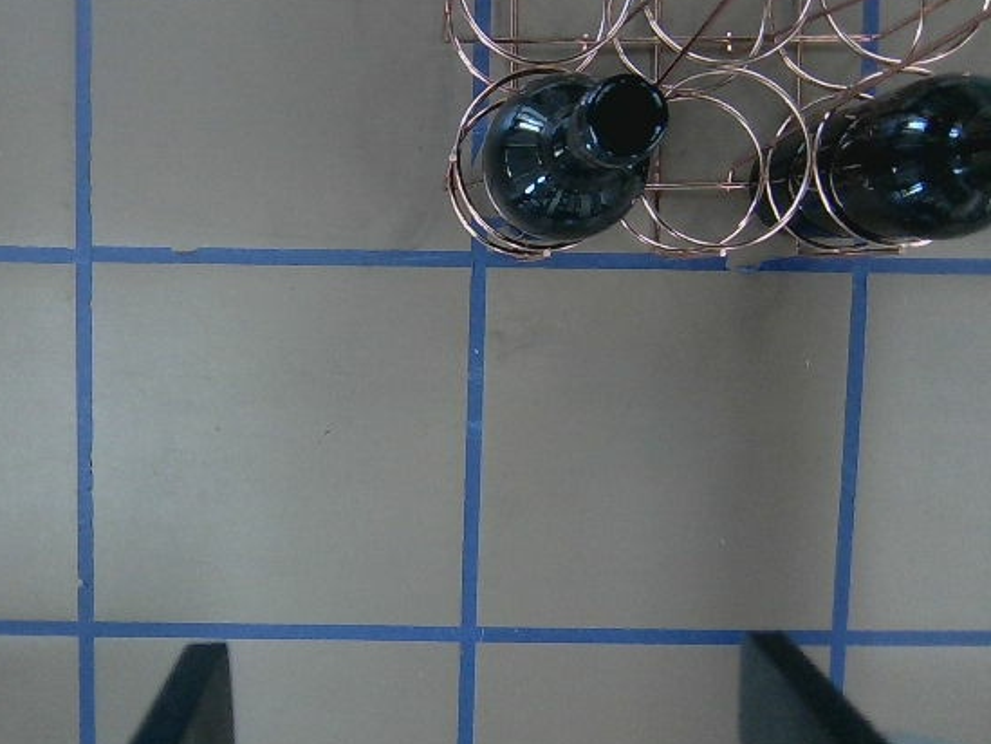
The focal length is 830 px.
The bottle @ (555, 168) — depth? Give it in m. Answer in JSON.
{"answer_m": 0.332}

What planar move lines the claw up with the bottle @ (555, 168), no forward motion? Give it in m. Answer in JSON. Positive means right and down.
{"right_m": 0.042, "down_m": -0.114}

